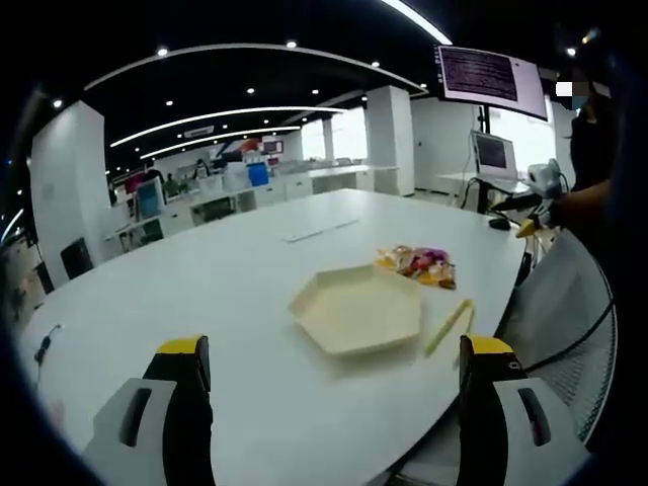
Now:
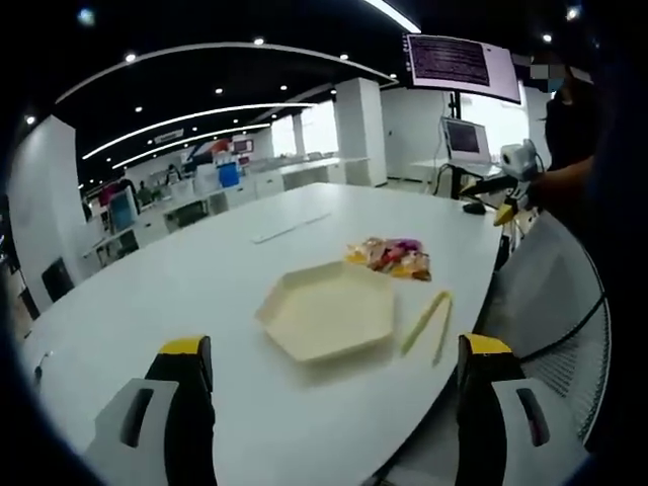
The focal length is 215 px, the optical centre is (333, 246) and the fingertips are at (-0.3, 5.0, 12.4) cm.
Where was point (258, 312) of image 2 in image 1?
[291, 306]
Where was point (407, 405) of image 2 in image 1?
[427, 403]
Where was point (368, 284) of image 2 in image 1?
[397, 288]
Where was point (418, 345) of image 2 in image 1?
[441, 349]
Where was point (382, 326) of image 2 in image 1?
[409, 327]
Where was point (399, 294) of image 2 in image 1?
[426, 299]
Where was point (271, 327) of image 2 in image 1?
[303, 320]
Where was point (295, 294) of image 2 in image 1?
[326, 292]
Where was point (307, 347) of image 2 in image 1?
[338, 341]
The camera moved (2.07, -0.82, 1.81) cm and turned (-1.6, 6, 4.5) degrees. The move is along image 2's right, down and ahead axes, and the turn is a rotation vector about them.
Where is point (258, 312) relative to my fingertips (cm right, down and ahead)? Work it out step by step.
In image 1: (291, 306)
Lens distortion: too large to triangulate
Depth by eye ≈ 29.8 cm
Right of the camera ≈ -11.2 cm
Down from the camera ≈ 10.0 cm
Offset = (right, down, depth) - fingertips = (-11.2, 10.0, 29.8) - (-0.3, 5.0, 12.4) = (-10.9, 5.0, 17.4) cm
Between the fingers? no
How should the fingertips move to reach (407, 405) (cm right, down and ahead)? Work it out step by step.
In image 1: (427, 403)
Lens distortion: large, but it has little effect on this depth
Without the rotation = (427, 403) rotated by (1.6, -6, -4.5) degrees = (411, 381)
Parallax in y = 381 - 405 = -24 px
Pixels from centre = 381 - 246 = 135 px
Depth = (focal length · move down - pixels from centre · move ahead) / parallax = (215 · (-0.82) - 135 · 1.81) / (-24) = (-176.3 - 244.35) / (-24) = -420.65 / (-24) = 17.5 cm
Right of the camera ≈ 8.1 cm
Down from the camera ≈ 17.4 cm
Offset = (right, down, depth) - fingertips = (8.1, 17.4, 17.5) - (-0.3, 5.0, 12.4) = (8.4, 12.4, 5.1) cm
Between the fingers? no
